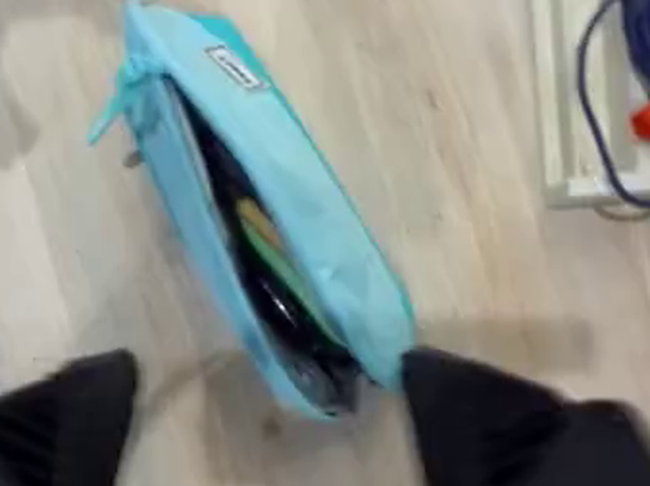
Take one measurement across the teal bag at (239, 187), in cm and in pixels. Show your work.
Real span: about 20.1 cm
Opposite edges: (125, 31), (380, 382)
Span in pixels = sqrt((380 - 125)^2 + (382 - 31)^2) = 434 px
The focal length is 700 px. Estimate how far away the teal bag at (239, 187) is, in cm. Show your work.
Depth = focal length * real span / span in pixels = 700 * 20.1 / 434 = 32.4 cm
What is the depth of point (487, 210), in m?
0.394
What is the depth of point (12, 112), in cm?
41.6
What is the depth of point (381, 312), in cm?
32.3
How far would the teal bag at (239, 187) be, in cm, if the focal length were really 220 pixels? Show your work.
Depth = focal length * real span / span in pixels = 220 * 20.1 / 434 = 10.2 cm
